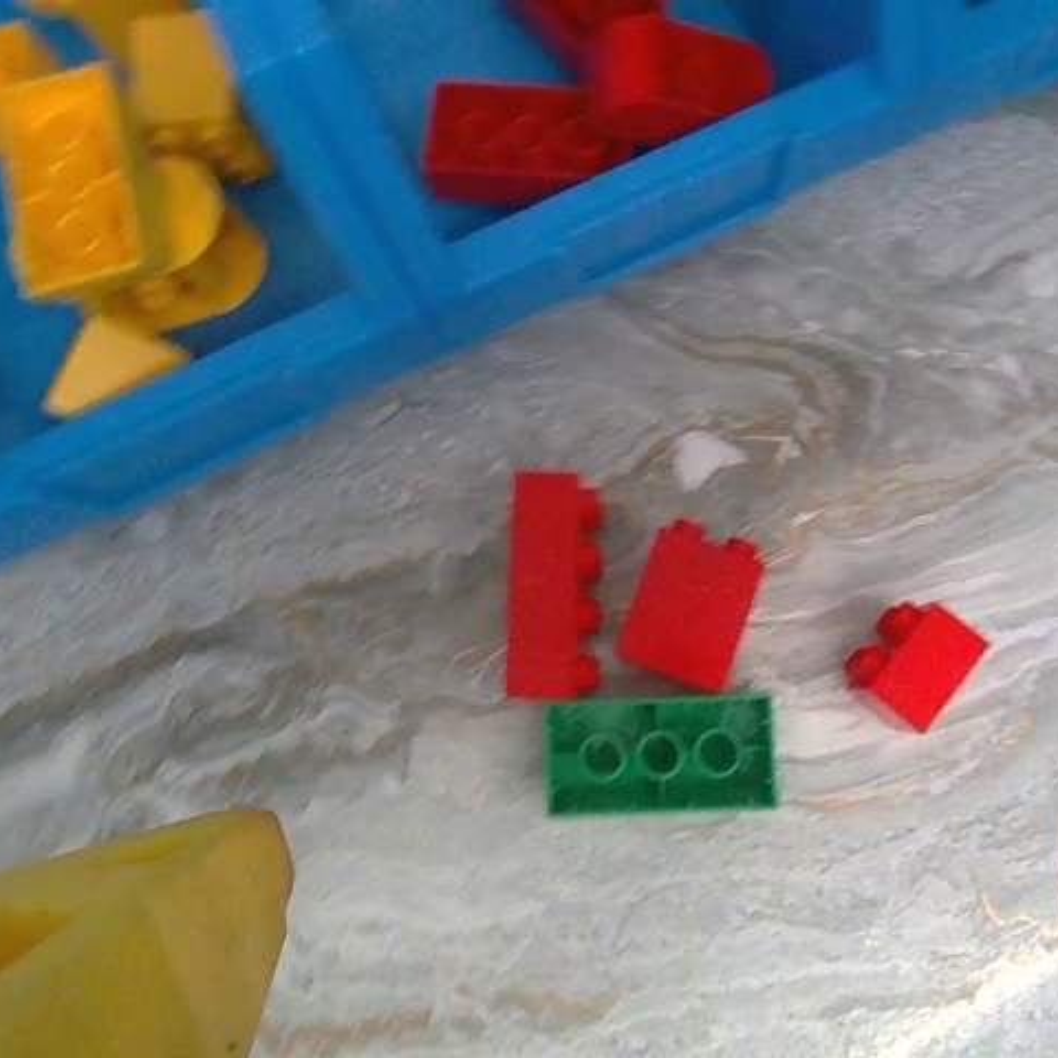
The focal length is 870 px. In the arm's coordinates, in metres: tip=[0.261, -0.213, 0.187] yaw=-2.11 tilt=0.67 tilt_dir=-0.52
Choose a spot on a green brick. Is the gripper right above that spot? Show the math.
Green brick: pixel (660, 754)
Going straight down, the gripper lands at: (679, 779)
Offset right in the image ~ -0.005 m
Offset up in the image ~ 0.007 m
Image right, in the arm's axes = (cos(yaw), sin(yaw)) = (cos(-2.11), sin(-2.11)) = (-0.513, -0.858)
Image up, in the arm's axes = (-sin(yaw), cos(yaw)) = (0.858, -0.513)
Move = offset right * image right + offset up * image up = -0.005 * (-0.513, -0.858) + 0.007 * (0.858, -0.513) = (0.009, 0.001) m
Target = tip + move = (0.261, -0.213) + (0.009, 0.001) = (0.270, -0.212) m
Distance to move = sqrt(0.009**2 + 0.001**2) = 0.009 m
Lined up (within 0.02 m)? 0.009 < 0.02, so yes
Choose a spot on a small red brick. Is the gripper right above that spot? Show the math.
Small red brick: pixel (920, 664)
Going straight down, the gripper lands at: (679, 779)
Offset right in the image ~ 0.065 m
Offset up in the image ~ 0.031 m
Image right, in the arm's axes = (cos(yaw), sin(yaw)) = (cos(-2.11), sin(-2.11)) = (-0.513, -0.858)
Image up, in the arm's axes = (-sin(yaw), cos(yaw)) = (0.858, -0.513)
Move = offset right * image right + offset up * image up = 0.065 * (-0.513, -0.858) + 0.031 * (0.858, -0.513) = (-0.007, -0.072) m
Target = tip + move = (0.261, -0.213) + (-0.007, -0.072) = (0.254, -0.285) m
Distance to move = sqrt((-0.007)**2 + (-0.072)**2) = 0.072 m
Lined up (within 0.02 m)? 0.072 >= 0.02, so no
